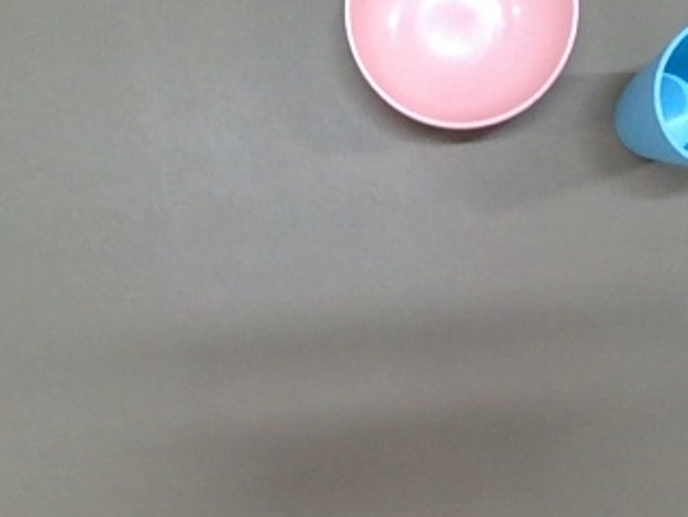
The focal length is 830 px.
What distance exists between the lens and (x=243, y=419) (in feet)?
1.806

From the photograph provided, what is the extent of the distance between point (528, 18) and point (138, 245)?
284 mm

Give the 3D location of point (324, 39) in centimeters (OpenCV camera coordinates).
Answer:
(-1.3, -14.0, 53.9)

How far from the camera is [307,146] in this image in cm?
54.2

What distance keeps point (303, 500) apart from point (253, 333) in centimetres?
11.9

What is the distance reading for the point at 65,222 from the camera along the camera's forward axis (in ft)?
1.782

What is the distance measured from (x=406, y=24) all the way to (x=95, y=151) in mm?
215

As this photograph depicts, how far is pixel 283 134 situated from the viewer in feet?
1.778

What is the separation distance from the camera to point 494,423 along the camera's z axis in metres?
0.552

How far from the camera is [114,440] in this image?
1.805ft

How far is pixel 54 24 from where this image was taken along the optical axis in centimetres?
53.7

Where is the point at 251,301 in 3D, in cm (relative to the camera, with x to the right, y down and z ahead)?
(-6.1, 2.9, 54.7)

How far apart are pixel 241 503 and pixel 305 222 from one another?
194mm

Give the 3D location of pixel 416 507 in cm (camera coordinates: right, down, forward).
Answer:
(4.9, 16.8, 55.4)

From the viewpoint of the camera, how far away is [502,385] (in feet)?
1.808

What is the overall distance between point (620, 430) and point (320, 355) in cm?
20.7

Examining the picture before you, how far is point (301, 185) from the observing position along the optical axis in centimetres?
54.4

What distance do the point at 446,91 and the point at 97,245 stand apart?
24.6 cm
